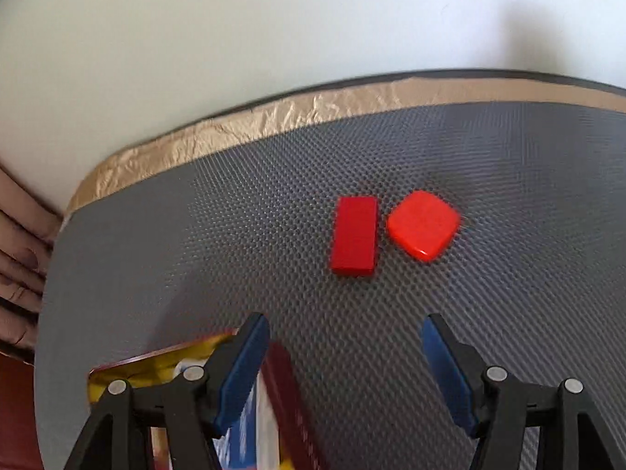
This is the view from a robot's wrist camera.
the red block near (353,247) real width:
3.0 centimeters
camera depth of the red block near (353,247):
20.0 centimeters
